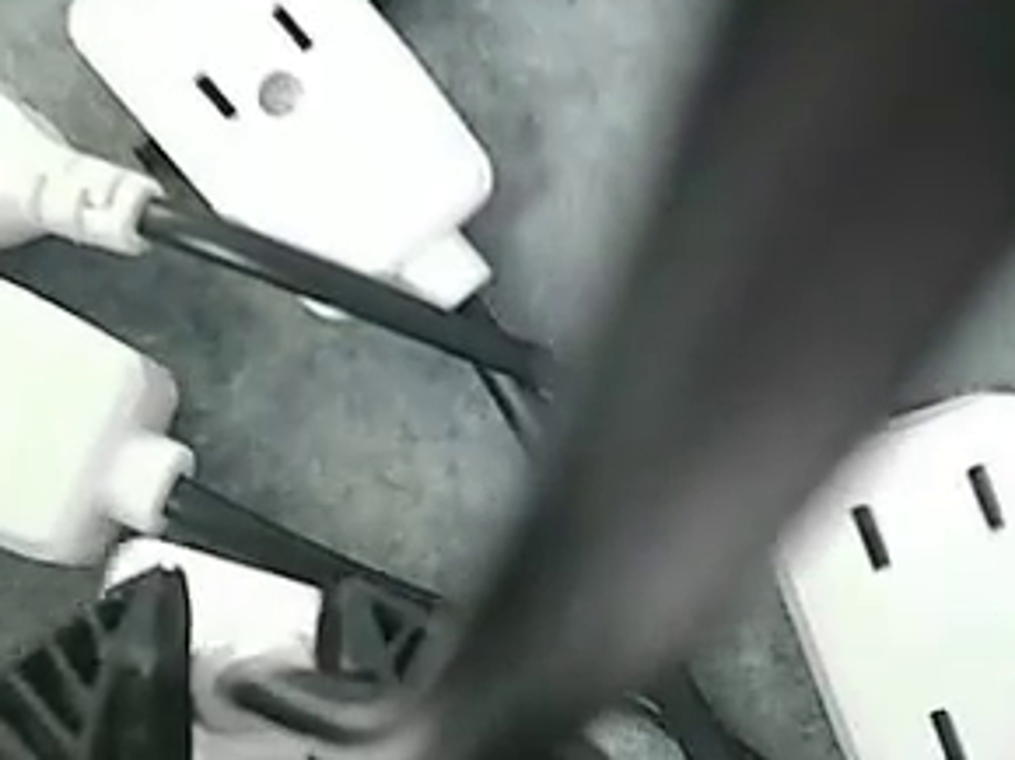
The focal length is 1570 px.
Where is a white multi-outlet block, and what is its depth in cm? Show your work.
Pixel: (232, 33)
Edge pixels: (208, 201), (397, 35)
Size in pixels = √((397 − 208)² + (201 − 35)²) = 252 px
Physical size ≈ 3.0 cm
Depth = focal length × physical size / size in pixels = 1570 × 3.0 / 252 = 18.7 cm
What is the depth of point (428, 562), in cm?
19.5
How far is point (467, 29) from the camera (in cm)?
20.9
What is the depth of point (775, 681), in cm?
18.4
